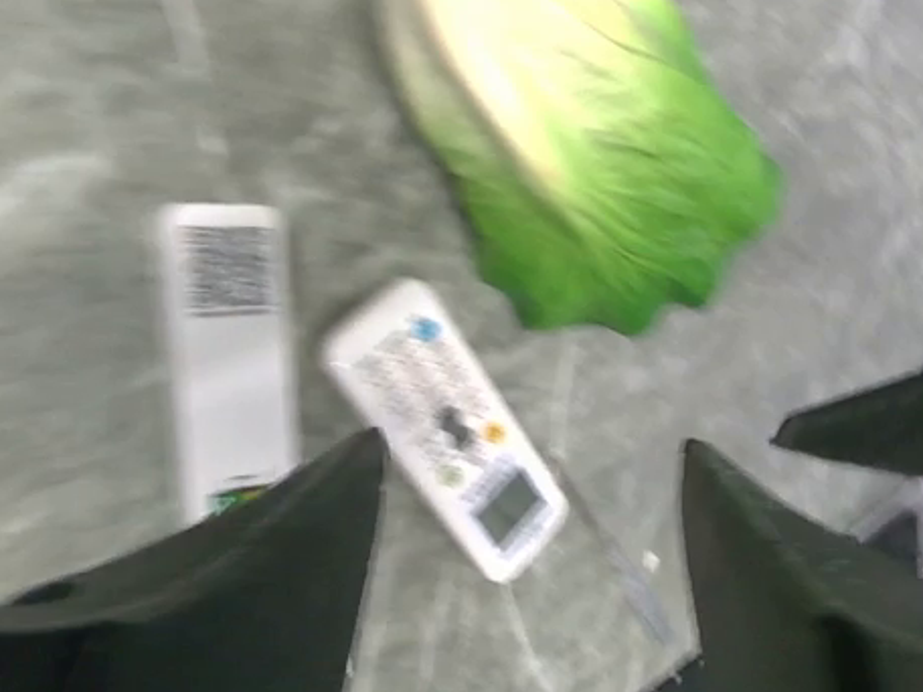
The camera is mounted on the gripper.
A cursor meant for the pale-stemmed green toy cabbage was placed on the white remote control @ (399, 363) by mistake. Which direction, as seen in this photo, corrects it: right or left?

right

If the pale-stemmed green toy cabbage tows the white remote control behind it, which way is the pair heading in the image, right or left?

right

